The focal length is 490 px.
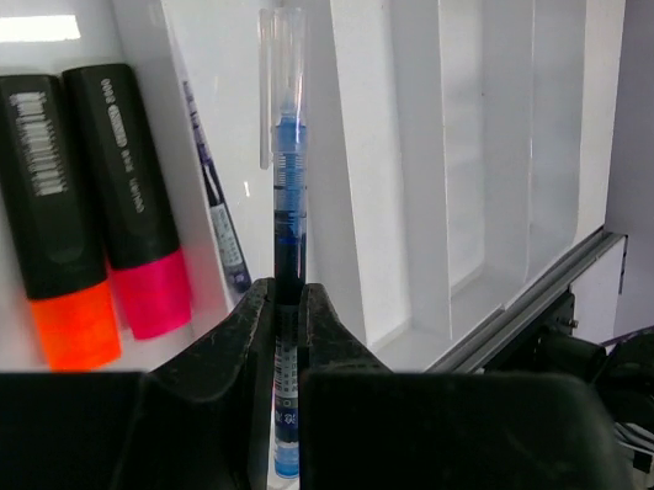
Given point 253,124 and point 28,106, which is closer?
point 28,106

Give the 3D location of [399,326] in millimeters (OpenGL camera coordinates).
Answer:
(50, -56, -336)

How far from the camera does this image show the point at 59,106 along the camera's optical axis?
0.505 feet

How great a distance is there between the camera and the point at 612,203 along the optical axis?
0.684 meters

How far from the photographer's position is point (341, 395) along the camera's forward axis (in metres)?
0.033

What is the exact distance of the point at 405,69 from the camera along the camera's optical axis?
0.280m

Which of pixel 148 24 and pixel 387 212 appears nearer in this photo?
pixel 148 24

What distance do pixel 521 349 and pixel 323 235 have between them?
1.095 ft

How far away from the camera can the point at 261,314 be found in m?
0.112

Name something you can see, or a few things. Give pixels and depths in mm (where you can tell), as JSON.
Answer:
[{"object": "orange highlighter", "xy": [52, 246], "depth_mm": 157}, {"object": "blue pen", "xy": [287, 172], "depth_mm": 134}, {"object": "pink highlighter", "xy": [133, 228], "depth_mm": 175}, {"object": "purple pen", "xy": [214, 203]}]

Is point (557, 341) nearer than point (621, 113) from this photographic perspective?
Yes

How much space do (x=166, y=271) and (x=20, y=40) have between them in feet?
0.305

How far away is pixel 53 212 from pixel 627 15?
0.694m

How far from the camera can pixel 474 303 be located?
36.7cm

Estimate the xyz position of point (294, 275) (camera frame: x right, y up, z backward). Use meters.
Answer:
(-0.009, -0.008, -0.135)

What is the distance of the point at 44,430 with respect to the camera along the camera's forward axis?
0.102 ft

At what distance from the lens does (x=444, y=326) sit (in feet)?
1.070

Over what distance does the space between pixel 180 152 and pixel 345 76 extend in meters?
0.121
